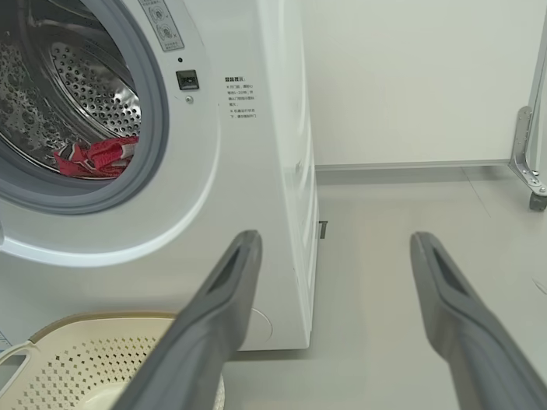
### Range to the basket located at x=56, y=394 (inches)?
About 22.6 inches

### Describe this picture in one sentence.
A robot gripper's two grey fingers are open in front of a white front-loading washing machine with a red cloth in its drum and a cream basket on the floor below.

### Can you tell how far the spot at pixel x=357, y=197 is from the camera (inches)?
About 45.9 inches

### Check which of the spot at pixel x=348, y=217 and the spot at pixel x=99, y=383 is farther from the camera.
The spot at pixel x=348, y=217

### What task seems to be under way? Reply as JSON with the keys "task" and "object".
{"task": "moving laundry between the washing machine and the basket", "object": "red cloth"}

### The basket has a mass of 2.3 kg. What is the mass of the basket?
2.3 kg

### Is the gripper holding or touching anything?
No, its fingers are open and appear to be empty.

